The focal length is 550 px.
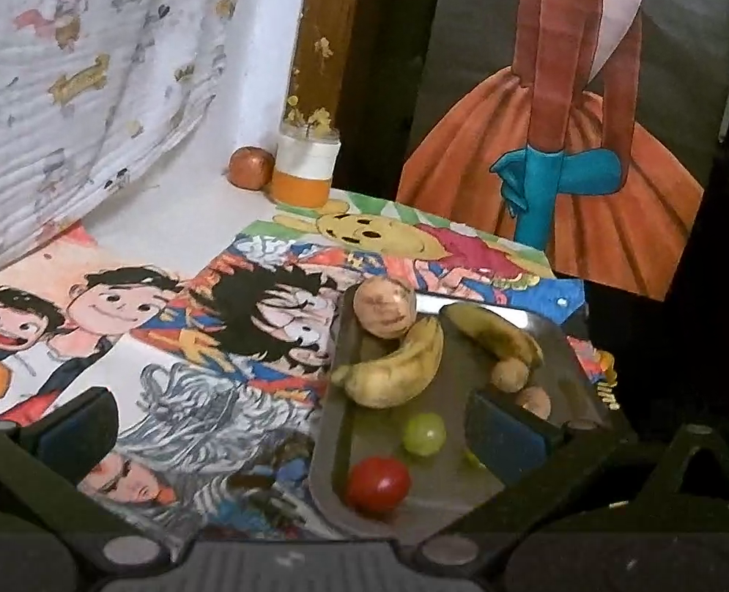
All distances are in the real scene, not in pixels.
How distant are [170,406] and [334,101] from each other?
592 millimetres

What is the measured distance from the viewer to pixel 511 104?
3.072 feet

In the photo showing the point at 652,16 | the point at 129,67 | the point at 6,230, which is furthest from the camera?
the point at 652,16

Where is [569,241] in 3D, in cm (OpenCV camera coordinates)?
(40.7, -10.1, 101.7)

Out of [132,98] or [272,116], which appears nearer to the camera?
[132,98]

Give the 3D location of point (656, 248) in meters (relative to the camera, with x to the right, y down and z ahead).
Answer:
(0.598, -0.086, 0.992)

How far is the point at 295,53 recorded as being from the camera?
74.7 cm

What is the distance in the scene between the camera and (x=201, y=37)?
537 mm

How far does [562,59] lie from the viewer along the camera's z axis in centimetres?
88.8

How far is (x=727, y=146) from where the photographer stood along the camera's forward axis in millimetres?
889

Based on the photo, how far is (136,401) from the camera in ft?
0.954

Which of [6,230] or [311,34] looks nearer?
[6,230]

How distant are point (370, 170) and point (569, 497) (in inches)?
38.99

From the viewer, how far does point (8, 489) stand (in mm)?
65

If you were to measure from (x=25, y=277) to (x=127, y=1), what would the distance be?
0.248m

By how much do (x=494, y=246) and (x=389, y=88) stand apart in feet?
1.285

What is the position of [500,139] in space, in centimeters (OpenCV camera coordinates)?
(25.9, -28.6, 96.6)

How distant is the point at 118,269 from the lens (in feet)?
1.462

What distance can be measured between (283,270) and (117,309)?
0.186 metres

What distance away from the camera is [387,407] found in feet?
1.150

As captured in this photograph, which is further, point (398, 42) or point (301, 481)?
point (398, 42)

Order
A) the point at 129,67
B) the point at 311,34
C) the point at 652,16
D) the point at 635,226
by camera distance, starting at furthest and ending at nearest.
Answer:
1. the point at 635,226
2. the point at 652,16
3. the point at 311,34
4. the point at 129,67

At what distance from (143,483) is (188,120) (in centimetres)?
46.0
